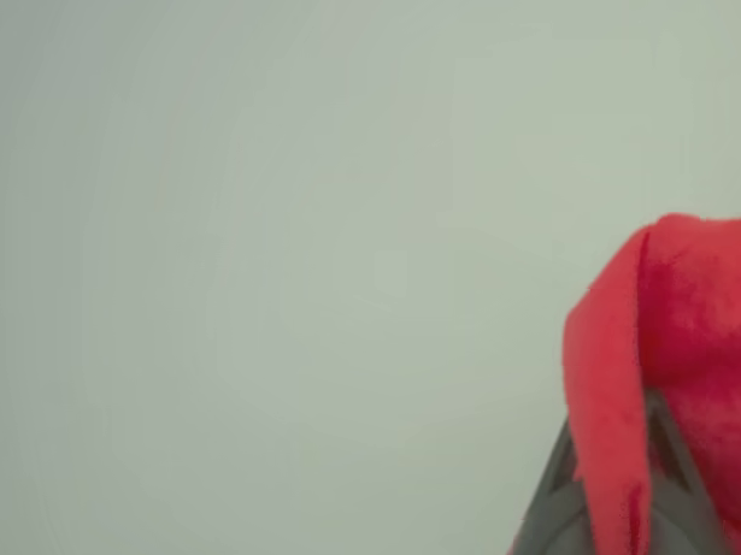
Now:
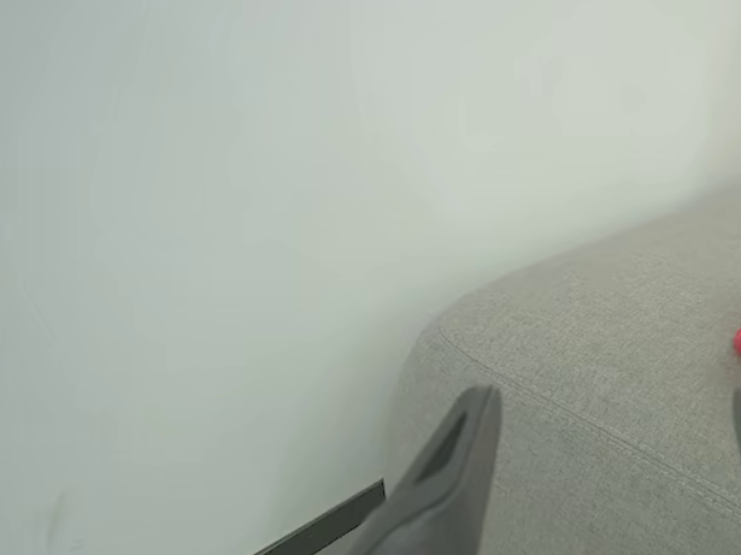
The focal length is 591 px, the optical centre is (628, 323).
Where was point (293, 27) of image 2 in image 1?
[549, 233]
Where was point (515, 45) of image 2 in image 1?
[689, 175]
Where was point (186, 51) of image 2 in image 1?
[495, 275]
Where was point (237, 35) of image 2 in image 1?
[520, 253]
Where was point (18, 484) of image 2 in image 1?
out of view
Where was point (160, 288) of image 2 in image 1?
[502, 424]
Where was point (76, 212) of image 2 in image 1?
[455, 392]
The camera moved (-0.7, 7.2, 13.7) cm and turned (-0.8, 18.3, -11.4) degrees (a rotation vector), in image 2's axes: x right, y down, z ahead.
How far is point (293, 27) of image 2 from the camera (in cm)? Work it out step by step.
Same point in image 1: (549, 233)
Lens distortion: too large to triangulate
Depth by eye ≈ 38.5 cm
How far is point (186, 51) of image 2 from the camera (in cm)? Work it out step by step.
Same point in image 1: (495, 275)
Lens distortion: too large to triangulate
Depth by eye ≈ 34.0 cm
